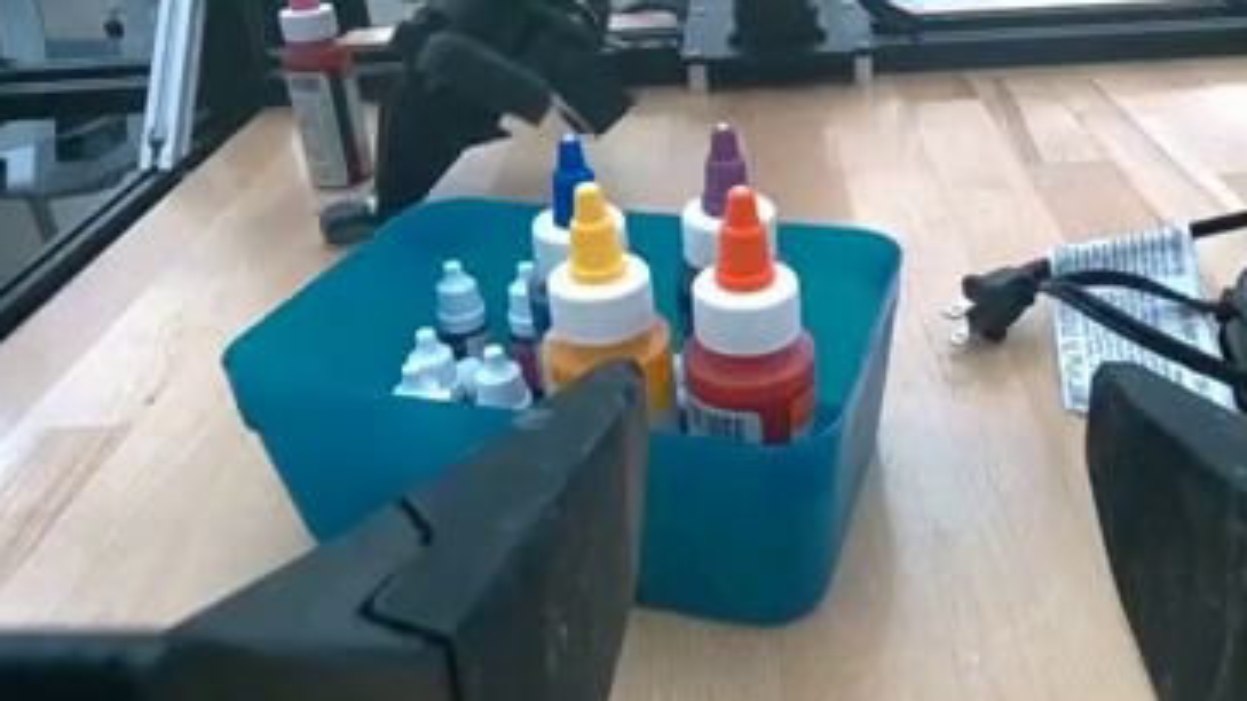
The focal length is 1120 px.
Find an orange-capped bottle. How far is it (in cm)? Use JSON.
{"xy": [609, 328], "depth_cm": 28.2}
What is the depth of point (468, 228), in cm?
41.0
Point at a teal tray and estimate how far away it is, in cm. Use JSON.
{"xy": [747, 503], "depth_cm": 27.7}
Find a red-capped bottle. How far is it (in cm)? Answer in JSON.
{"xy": [747, 359], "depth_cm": 27.1}
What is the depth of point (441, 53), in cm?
47.5
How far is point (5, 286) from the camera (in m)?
0.50
